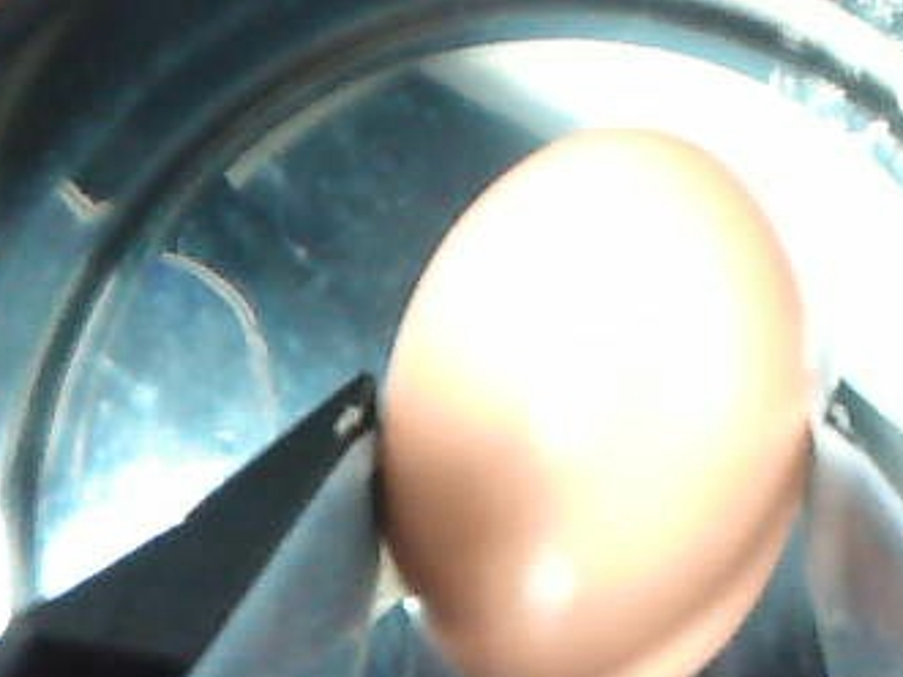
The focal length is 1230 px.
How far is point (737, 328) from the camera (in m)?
0.111
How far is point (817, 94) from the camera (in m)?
0.182
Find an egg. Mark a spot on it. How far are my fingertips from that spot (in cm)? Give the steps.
Where the fingertips would meet: at (593, 405), depth ≈ 13.4 cm
Egg: at (593, 402), depth ≈ 10.6 cm
Ahead = object depth - fingertip depth = 10.6 - 13.4 = -2.8 cm
Right of the fingertips ≈ 0.0 cm
Down from the fingertips ≈ -0.6 cm
Total distance = sqrt(ahead^2 + right^2 + down^2) = sqrt((-2.8)^2 + 0.0^2 + (-0.6)^2) = 2.9 cm
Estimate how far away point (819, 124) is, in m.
0.181
